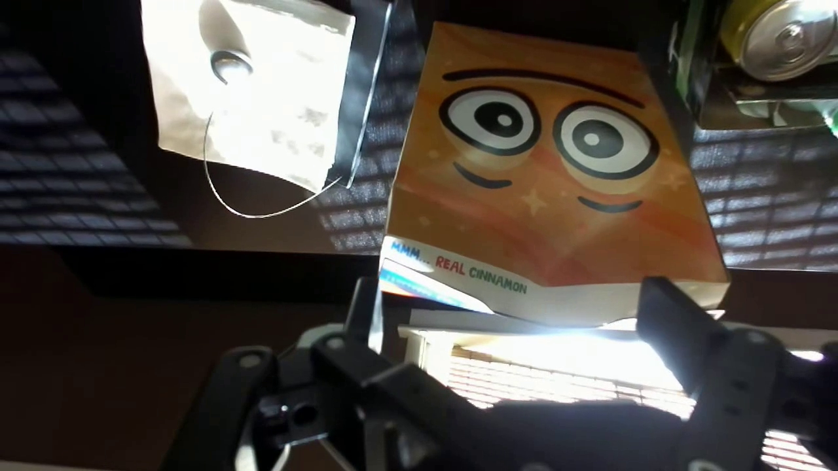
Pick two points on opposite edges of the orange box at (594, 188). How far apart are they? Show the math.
Real span ≈ 18.6 cm
Edges: (401, 158), (704, 206)
Span in pixels = √((704 − 401)² + (206 − 158)²) = 307 px
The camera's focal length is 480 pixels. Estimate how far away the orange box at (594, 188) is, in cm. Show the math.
Depth = focal length × real span ÷ span in pixels = 480 × 18.6 ÷ 307 = 29.1 cm
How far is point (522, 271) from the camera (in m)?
0.256
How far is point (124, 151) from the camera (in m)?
0.601
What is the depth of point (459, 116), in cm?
33.0
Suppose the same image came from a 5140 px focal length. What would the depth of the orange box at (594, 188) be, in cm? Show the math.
Depth = focal length × real span ÷ span in pixels = 5140 × 18.6 ÷ 307 = 311.4 cm
